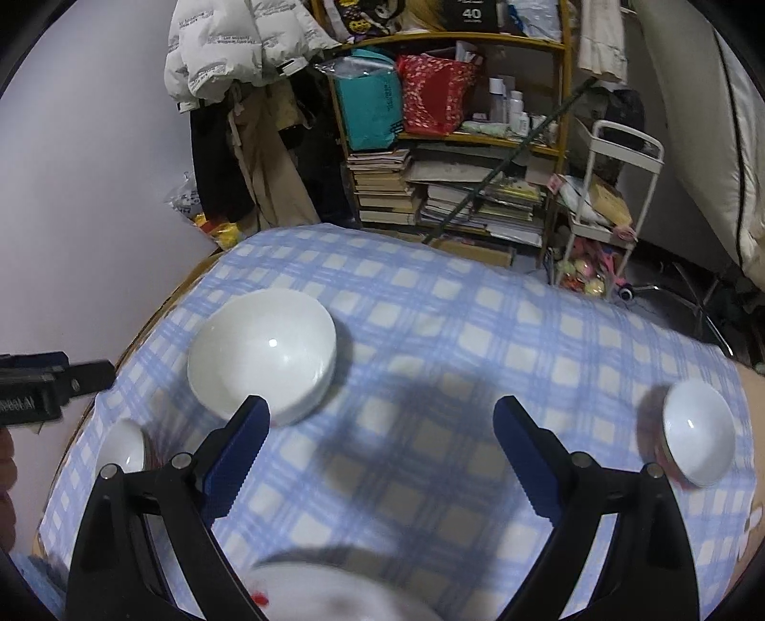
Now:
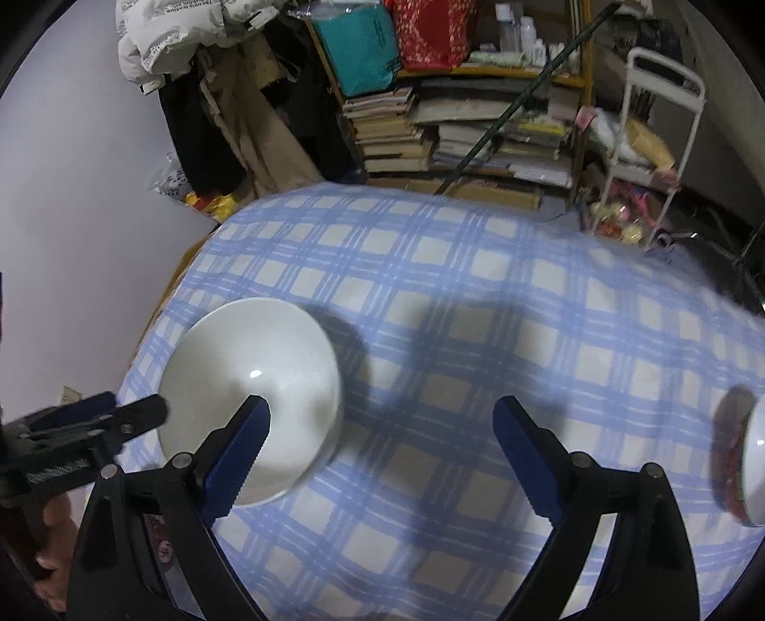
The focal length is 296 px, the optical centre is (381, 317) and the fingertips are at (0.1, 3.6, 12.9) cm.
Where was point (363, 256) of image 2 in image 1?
[355, 277]
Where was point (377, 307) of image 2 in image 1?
[362, 311]
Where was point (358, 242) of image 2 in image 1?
[353, 268]
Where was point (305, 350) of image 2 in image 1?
[312, 327]
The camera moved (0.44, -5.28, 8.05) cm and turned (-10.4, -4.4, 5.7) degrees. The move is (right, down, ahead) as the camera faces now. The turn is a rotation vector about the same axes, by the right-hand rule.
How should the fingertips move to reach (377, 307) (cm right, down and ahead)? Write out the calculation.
Same point in image 1: (362, 311)
Lens distortion: small
Without the rotation = (362, 311) rotated by (10.4, 4.4, -5.7) degrees = (381, 257)
Parallax in y = 257 - 307 = -50 px
Pixels from centre = 257 - 317 = -60 px
Depth = (focal length * move down - pixels from centre * move ahead) / parallax = (296 * (-5.28) - (-60) * 8.05) / (-50) = (-1562.88 - (-483)) / (-50) = -1079.88 / (-50) = 21.6 cm
Right of the camera = (x - centre x) * depth / focal length = (377 - 381) * 21.6 / 296 = -0.3 cm
Down from the camera = (y - centre y) * depth / focal length = (307 - 317) * 21.6 / 296 = -0.7 cm
Offset = (right, down, depth) - fingertips = (-0.3, -0.7, 21.6) - (0.1, 3.6, 12.9) = (-0.4, -4.3, 8.7) cm
Is that point where the fingertips would close? no
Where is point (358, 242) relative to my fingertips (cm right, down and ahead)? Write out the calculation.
Same point in image 1: (353, 268)
Lens distortion: small
Without the rotation = (353, 268) rotated by (10.4, 4.4, -5.7) degrees = (367, 213)
Parallax in y = 213 - 242 = -29 px
Pixels from centre = 213 - 317 = -104 px
Depth = (focal length * move down - pixels from centre * move ahead) / parallax = (296 * (-5.28) - (-104) * 8.05) / (-29) = (-1562.88 - (-837.2)) / (-29) = -725.68 / (-29) = 25.0 cm
Right of the camera ~ -1.9 cm
Down from the camera ~ -6.5 cm
Offset = (right, down, depth) - fingertips = (-1.9, -6.5, 25.0) - (0.1, 3.6, 12.9) = (-2.0, -10.1, 12.1) cm
Is that point where the fingertips would close? no
